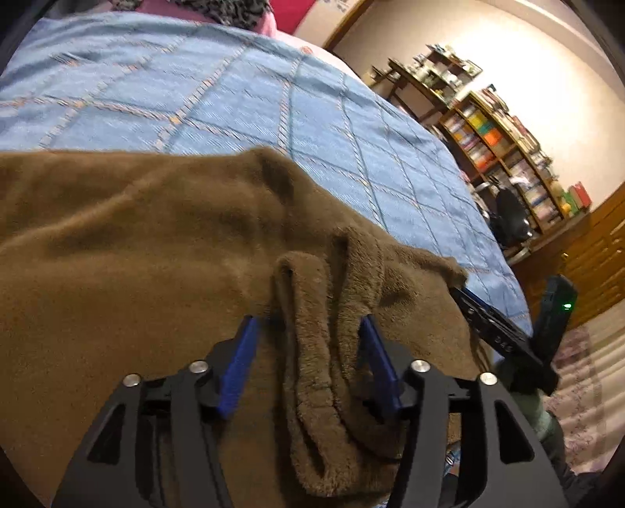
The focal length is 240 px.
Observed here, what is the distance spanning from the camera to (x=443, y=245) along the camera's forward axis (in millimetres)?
377

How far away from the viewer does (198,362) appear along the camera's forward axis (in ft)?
0.249

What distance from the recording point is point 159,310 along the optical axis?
0.111 metres

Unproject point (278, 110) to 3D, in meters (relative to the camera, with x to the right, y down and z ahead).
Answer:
(-0.047, -0.226, 0.315)

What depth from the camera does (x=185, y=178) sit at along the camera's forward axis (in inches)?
5.45

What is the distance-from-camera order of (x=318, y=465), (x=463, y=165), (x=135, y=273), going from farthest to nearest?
(x=463, y=165) > (x=135, y=273) > (x=318, y=465)

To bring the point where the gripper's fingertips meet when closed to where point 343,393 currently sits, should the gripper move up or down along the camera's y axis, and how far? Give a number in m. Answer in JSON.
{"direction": "down", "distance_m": 0.034}

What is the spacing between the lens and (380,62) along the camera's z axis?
2941 millimetres

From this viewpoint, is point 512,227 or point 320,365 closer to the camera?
point 320,365

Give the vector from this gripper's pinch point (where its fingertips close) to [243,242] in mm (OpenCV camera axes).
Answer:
(-42, -45, 19)

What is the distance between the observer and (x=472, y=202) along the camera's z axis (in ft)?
2.232

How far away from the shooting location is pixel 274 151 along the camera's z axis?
17.2 cm

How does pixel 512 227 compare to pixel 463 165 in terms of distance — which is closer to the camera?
pixel 512 227

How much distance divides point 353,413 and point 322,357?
0.035m

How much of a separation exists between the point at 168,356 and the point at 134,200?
0.310 feet

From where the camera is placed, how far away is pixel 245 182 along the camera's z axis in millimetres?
158

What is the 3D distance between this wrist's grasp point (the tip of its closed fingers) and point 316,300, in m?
0.013

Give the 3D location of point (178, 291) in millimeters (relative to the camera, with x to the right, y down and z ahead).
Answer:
(-74, 19, 122)

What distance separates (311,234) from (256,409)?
0.382 ft

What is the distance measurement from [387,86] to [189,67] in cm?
357.9

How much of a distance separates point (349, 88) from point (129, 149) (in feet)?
1.866

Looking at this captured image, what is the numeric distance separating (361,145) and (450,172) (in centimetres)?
48.8

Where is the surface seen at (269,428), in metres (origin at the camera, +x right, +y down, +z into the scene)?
(-0.021, 0.091, 0.104)

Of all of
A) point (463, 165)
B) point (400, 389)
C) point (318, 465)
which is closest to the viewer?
point (400, 389)

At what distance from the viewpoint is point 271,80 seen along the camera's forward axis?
1.184 feet

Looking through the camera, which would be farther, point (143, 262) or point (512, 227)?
point (512, 227)

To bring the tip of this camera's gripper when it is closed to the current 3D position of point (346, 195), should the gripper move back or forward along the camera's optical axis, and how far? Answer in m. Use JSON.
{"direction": "forward", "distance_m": 0.161}
